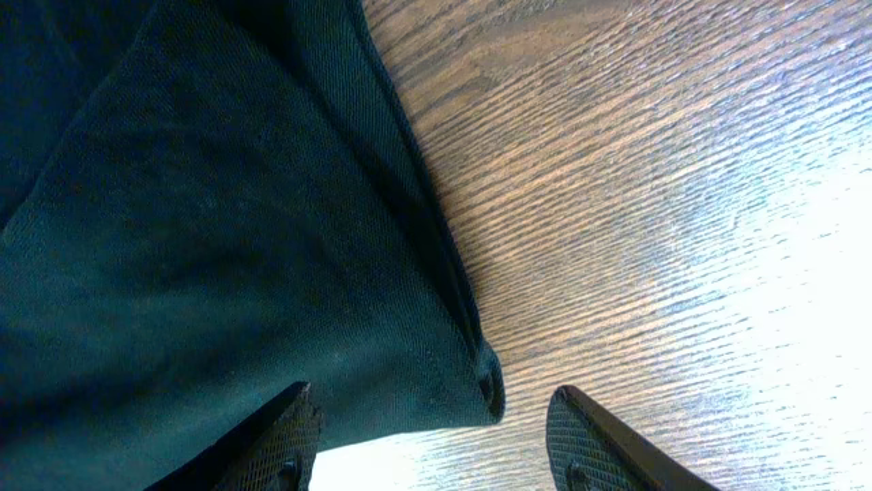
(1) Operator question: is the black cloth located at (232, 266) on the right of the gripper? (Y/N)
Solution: N
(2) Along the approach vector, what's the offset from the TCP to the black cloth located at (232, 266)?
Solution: 6.1 cm
